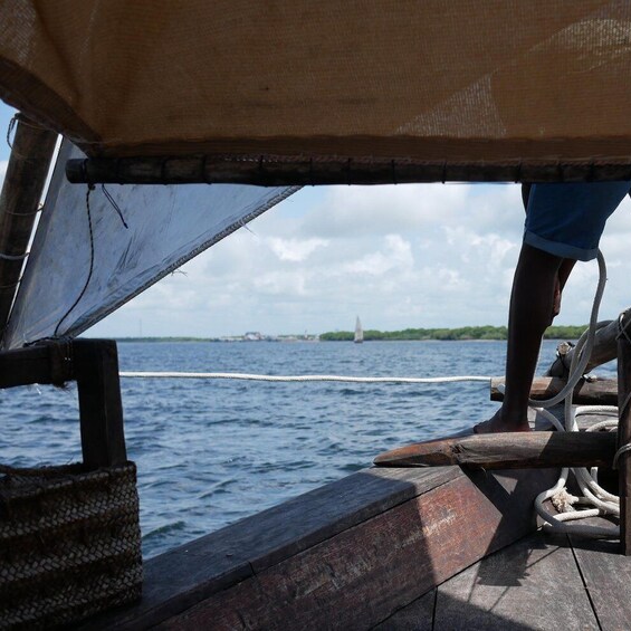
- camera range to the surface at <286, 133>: 1.85 metres
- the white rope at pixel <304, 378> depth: 4.79 metres
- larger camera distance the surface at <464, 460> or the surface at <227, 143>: The surface at <464, 460>
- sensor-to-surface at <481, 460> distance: 2.86 metres
